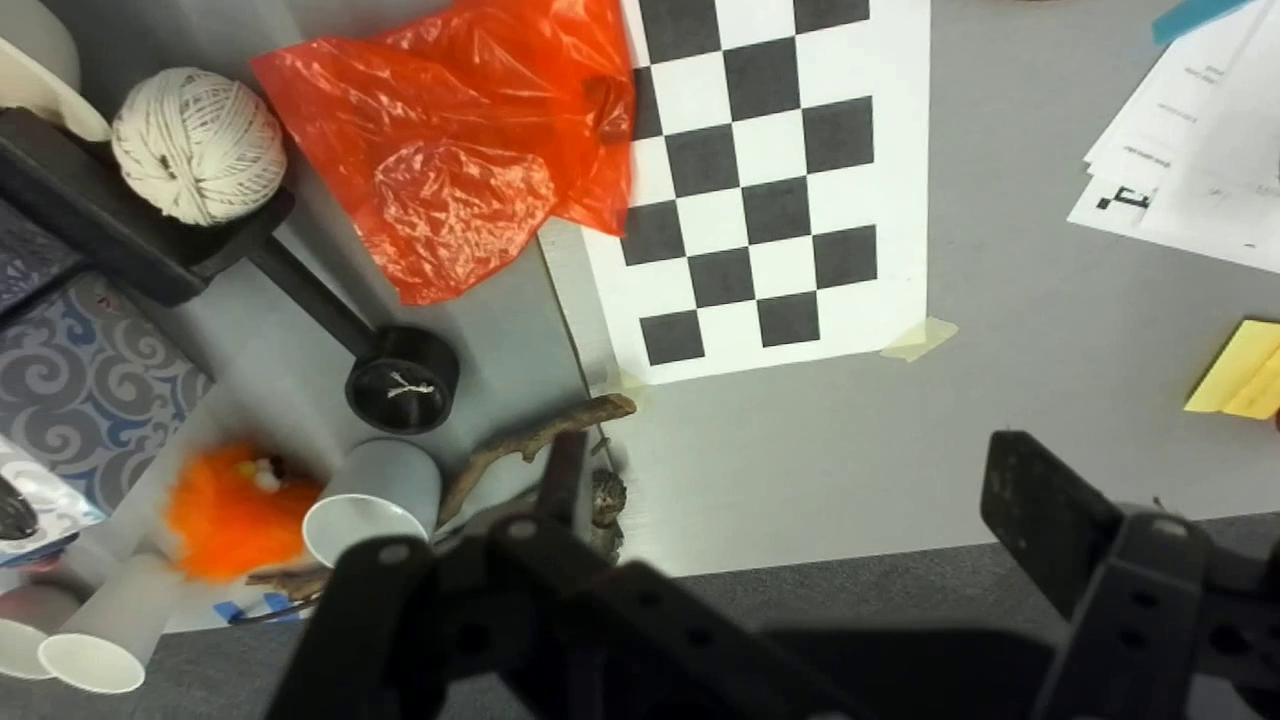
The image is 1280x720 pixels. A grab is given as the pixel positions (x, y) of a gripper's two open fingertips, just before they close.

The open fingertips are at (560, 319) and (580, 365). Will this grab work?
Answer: No

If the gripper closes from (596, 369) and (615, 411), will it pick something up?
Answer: Yes

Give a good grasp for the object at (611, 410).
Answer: [[582, 359], [601, 423]]

